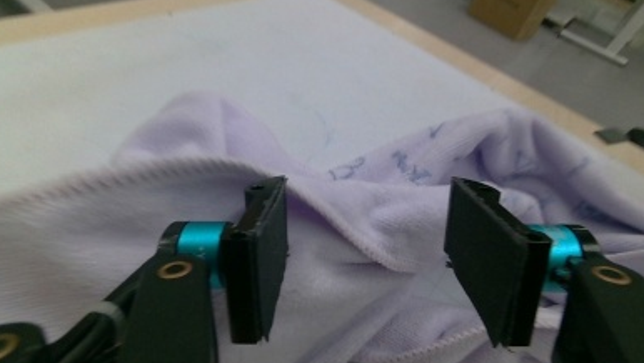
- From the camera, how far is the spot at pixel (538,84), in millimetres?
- 2001 mm
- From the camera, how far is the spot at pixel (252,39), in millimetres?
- 332 mm
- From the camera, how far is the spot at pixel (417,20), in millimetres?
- 2245 mm
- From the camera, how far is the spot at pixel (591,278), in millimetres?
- 62 mm
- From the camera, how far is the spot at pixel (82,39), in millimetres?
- 274 mm
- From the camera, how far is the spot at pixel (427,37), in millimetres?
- 456 mm
